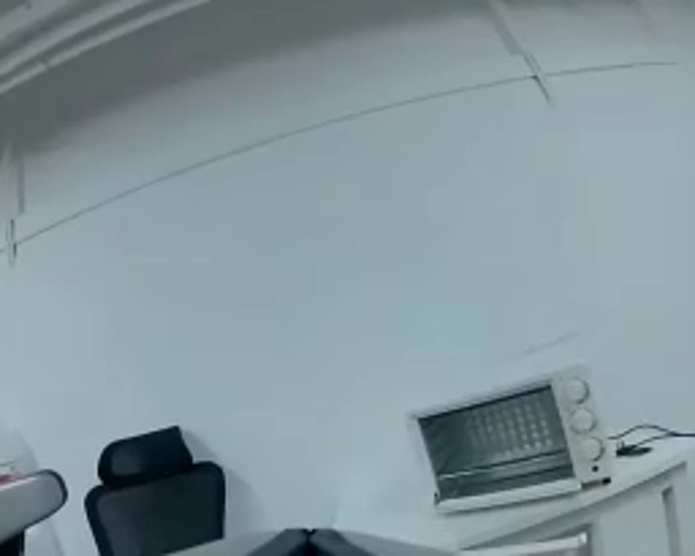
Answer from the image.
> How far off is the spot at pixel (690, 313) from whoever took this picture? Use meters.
1.376 meters or so.
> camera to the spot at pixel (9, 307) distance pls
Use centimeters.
Somewhere near 150.6 centimeters.
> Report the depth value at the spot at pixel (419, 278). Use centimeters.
145.5 centimeters from the camera.
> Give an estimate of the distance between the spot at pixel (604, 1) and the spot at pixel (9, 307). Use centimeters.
My estimate is 326.9 centimeters.
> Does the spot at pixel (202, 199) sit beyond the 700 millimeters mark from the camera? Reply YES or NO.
YES
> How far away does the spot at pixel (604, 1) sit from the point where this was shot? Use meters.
Roughly 1.811 meters.
